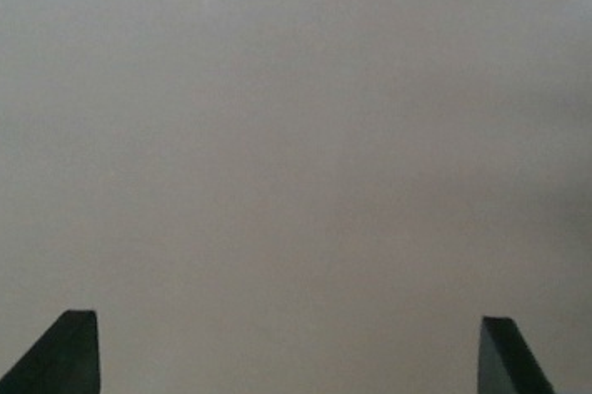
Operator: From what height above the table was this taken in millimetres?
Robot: It's 603 millimetres up.
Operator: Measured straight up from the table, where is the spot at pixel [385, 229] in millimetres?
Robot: It's 0 millimetres up.
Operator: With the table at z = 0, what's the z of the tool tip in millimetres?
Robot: The tips are 452 millimetres up.
